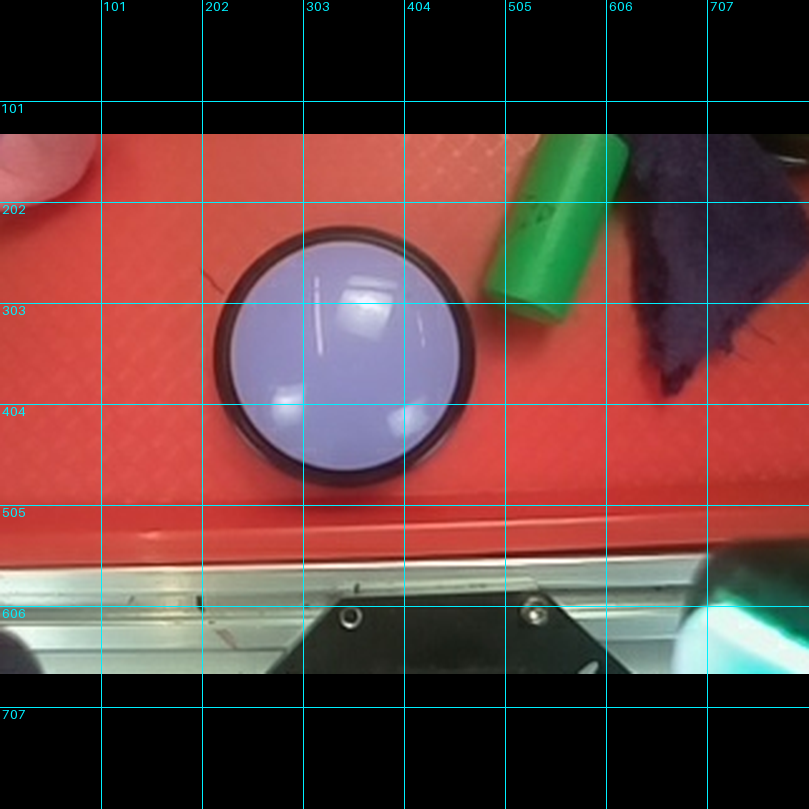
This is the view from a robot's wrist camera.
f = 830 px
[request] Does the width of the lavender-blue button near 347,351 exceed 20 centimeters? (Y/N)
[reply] N
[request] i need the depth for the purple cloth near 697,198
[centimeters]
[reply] ~26.7 centimeters
